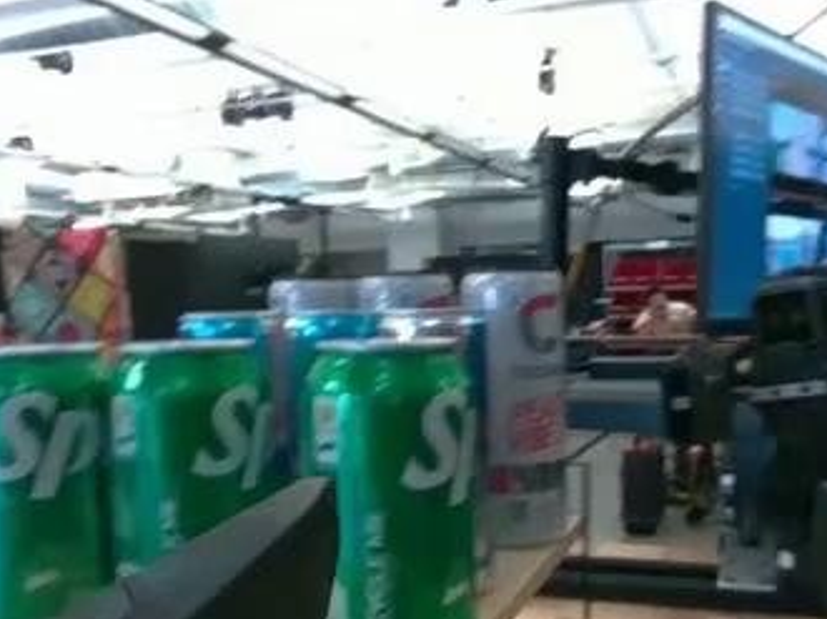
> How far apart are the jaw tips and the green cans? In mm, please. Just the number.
184
